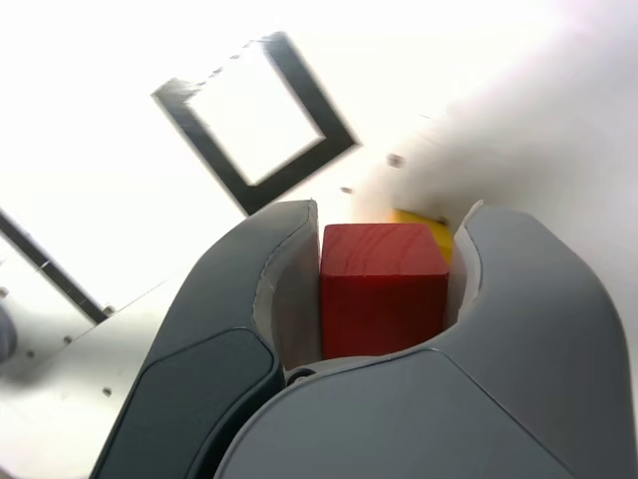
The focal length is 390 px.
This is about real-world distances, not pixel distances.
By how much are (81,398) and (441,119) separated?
0.430 meters

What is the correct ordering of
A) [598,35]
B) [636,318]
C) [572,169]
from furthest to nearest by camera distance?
[636,318] > [572,169] > [598,35]

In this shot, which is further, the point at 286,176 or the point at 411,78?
the point at 286,176

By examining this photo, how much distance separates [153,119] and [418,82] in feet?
0.586

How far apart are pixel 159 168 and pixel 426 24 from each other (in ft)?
0.659

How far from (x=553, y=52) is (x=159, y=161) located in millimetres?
261

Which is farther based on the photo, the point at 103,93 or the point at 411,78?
the point at 103,93

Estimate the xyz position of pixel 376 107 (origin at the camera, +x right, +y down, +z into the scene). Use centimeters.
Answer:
(3.8, -8.4, 24.7)

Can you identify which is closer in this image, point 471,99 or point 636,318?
point 471,99

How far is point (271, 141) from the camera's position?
26.4 centimetres

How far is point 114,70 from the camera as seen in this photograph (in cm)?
25.7

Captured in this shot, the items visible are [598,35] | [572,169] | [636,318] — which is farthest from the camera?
[636,318]

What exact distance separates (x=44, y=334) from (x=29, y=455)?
19.8 centimetres

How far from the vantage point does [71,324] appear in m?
0.357

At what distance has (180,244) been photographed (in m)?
0.307

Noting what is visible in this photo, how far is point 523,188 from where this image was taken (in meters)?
0.255

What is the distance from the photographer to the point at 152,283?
1.069 ft

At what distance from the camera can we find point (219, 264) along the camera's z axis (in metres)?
0.093

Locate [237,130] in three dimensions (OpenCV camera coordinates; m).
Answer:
(-0.053, -0.074, 0.264)

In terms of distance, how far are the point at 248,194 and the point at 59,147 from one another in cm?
14.6

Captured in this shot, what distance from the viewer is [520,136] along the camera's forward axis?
24.2 cm

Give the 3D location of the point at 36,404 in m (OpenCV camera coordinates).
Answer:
(-0.299, 0.176, 0.412)

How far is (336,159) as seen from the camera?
0.264m
